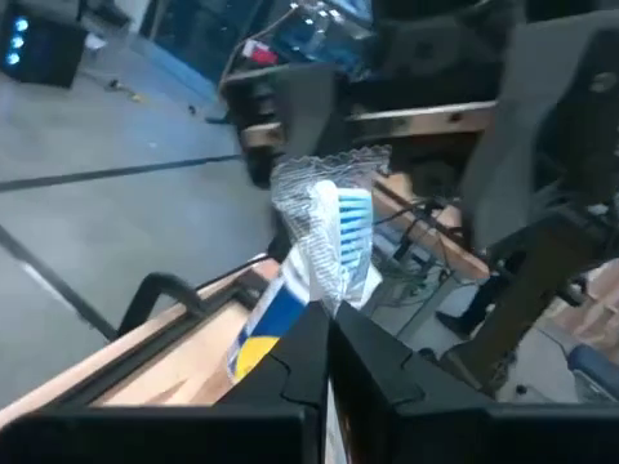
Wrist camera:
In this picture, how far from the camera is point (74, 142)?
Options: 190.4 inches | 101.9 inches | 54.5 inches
101.9 inches
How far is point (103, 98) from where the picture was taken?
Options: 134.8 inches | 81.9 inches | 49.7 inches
134.8 inches
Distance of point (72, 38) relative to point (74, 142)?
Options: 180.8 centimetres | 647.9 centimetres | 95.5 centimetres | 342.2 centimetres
95.5 centimetres
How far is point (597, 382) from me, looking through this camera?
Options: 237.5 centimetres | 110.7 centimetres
237.5 centimetres
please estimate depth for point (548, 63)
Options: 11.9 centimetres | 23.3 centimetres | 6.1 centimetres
11.9 centimetres
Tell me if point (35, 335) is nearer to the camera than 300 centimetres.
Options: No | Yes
Yes
